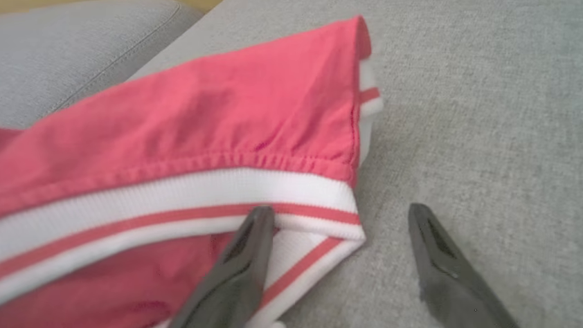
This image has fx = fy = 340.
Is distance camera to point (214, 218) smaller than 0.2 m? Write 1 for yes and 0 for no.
1
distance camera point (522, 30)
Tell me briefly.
Looks like 0.163 m.
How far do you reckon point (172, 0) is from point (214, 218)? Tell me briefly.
Around 0.563 m.
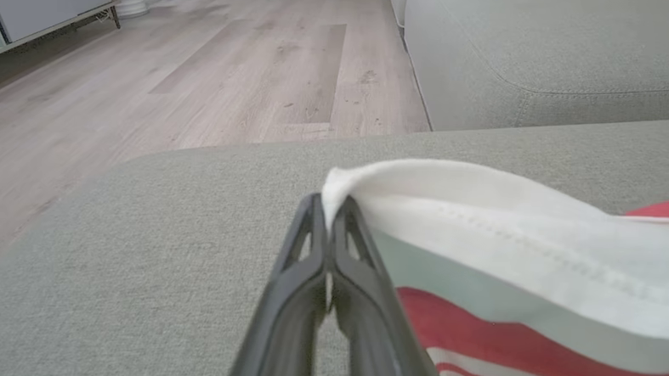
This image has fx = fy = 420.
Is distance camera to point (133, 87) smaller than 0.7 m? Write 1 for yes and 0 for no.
0
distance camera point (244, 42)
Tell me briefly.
Looks like 2.044 m.
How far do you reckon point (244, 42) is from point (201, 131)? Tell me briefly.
Around 0.969 m.
